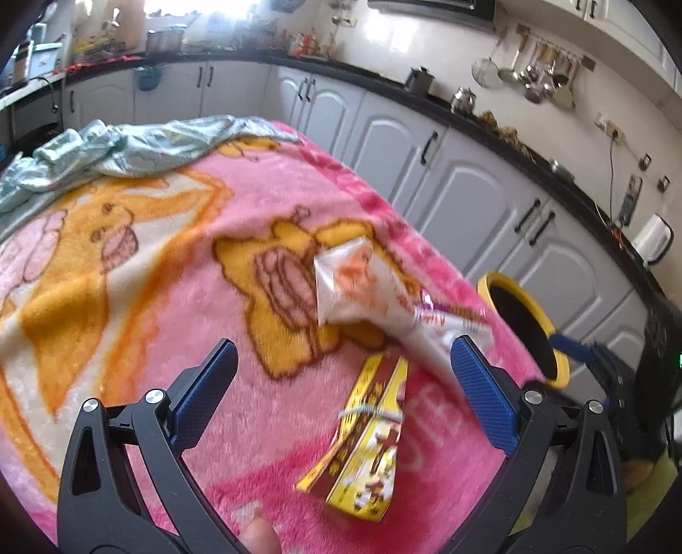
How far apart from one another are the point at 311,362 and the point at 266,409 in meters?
0.05

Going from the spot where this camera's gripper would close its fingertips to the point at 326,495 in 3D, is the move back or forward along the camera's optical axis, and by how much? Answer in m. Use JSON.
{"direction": "back", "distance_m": 0.028}

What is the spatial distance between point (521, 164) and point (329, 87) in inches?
35.76

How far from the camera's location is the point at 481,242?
2.554 ft

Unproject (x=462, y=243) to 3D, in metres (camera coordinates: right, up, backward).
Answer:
(0.416, 0.096, -0.833)

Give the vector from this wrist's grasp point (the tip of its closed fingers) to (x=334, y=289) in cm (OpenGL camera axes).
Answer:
(-0.5, 2.1, -6.2)

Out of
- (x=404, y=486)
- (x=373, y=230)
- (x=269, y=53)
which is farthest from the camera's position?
(x=269, y=53)

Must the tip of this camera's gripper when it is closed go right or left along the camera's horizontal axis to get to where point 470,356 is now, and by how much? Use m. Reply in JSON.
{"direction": "right", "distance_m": 0.052}

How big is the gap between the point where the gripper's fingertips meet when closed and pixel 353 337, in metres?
0.10

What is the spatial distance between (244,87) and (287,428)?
173.0 centimetres

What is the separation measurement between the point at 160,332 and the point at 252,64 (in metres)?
1.68

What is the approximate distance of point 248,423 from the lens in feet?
0.48

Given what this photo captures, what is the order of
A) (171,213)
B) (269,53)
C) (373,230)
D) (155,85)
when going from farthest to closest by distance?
(269,53) > (155,85) > (373,230) > (171,213)

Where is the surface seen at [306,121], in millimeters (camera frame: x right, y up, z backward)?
(-182, 779, -1203)

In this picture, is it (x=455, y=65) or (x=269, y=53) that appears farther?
(x=269, y=53)

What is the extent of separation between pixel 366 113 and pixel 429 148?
33.1cm

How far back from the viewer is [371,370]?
0.19 metres

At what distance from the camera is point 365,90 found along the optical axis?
35.01 inches

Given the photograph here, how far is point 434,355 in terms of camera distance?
0.20m

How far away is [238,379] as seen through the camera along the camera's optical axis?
168mm

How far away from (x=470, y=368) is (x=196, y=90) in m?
1.67

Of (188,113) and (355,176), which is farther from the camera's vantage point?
(188,113)

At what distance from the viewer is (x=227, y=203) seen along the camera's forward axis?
11.97 inches

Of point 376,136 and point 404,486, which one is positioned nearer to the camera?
point 404,486

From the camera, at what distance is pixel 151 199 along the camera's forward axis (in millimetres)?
267

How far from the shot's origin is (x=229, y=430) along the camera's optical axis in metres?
0.14

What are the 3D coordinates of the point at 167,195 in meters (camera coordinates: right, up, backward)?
(-0.229, 0.100, -0.282)
